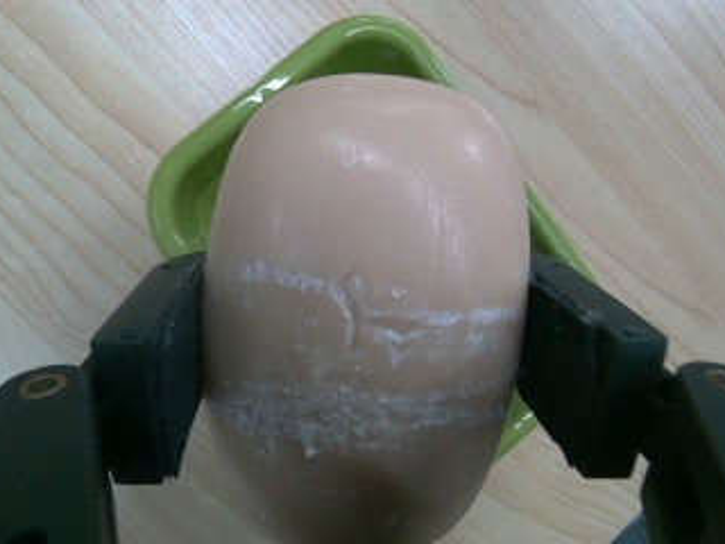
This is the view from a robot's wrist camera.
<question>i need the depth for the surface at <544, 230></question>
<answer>15.1 cm</answer>
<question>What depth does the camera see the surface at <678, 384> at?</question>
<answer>6.9 cm</answer>
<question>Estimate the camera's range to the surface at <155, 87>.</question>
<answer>15.7 cm</answer>
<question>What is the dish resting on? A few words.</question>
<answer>A light wood-grain surface</answer>
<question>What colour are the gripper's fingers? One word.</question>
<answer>Black</answer>
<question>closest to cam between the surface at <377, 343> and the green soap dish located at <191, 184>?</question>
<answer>the surface at <377, 343></answer>
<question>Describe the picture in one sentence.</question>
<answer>A black gripper holds a smooth, rounded beige object, likely a bar of soap, with whitish scuffed bands, above a green dish on a light wood-grain surface.</answer>
